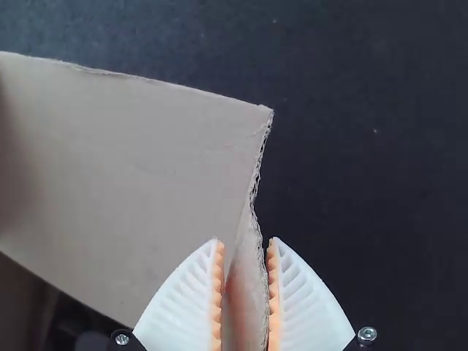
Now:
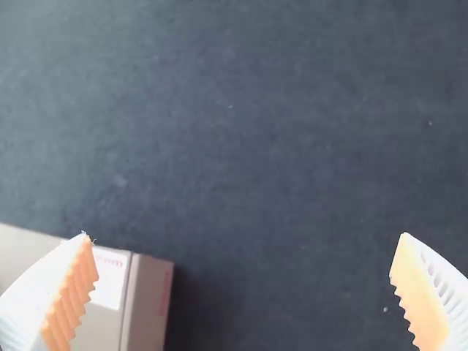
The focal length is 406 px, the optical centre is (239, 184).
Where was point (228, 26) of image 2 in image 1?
[382, 10]
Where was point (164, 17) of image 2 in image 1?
out of view
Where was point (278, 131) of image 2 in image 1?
[429, 186]
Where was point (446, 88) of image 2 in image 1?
out of view
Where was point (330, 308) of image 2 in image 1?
out of view
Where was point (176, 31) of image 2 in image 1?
out of view
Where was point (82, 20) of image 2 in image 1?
out of view
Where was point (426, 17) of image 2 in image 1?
out of view
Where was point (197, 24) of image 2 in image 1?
out of view
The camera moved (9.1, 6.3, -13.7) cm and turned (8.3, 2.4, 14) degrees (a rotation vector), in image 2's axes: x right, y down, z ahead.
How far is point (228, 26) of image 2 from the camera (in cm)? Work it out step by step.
Match in image 1: (382, 10)
Lens distortion: too large to triangulate
Estimated depth ≈ 46.5 cm
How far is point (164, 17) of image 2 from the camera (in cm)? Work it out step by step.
Match in image 1: out of view, so can't triangulate
Estimated depth ≈ 49.0 cm
